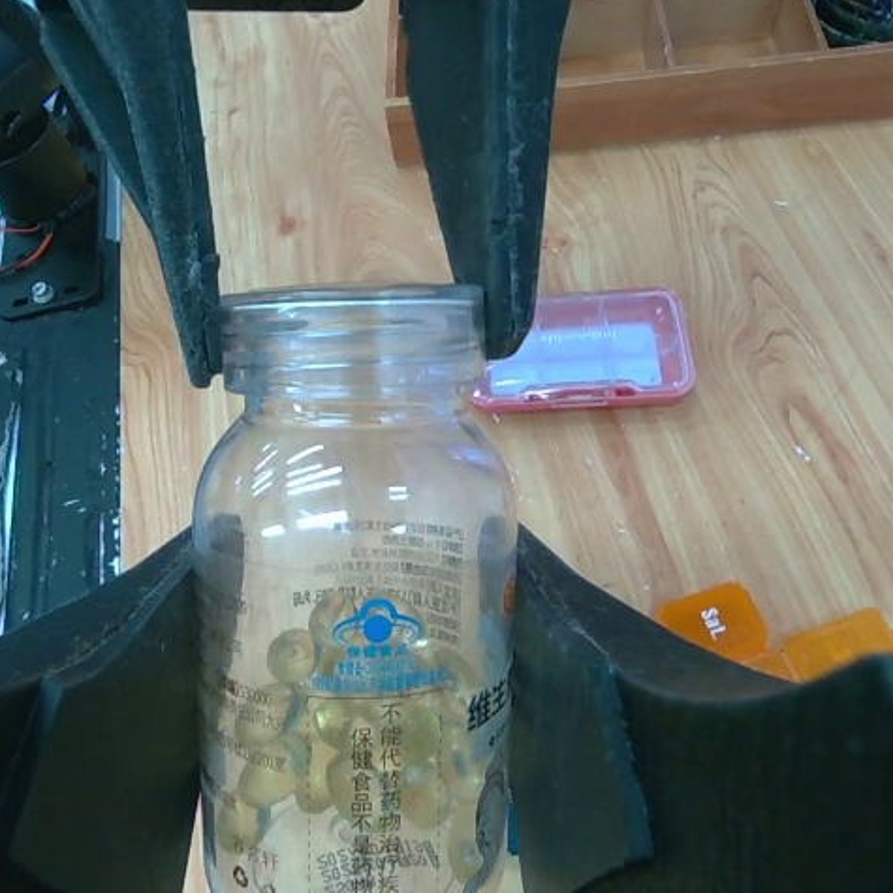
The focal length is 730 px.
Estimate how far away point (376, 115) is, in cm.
51.7
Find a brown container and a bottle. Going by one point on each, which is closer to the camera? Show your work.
Brown container: at (658, 64), depth ≈ 45.7 cm
Bottle: at (354, 506), depth ≈ 9.4 cm
Compare the depths: 9.4 < 45.7
Closer to the camera: bottle
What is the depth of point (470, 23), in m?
0.10
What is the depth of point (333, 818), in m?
0.09
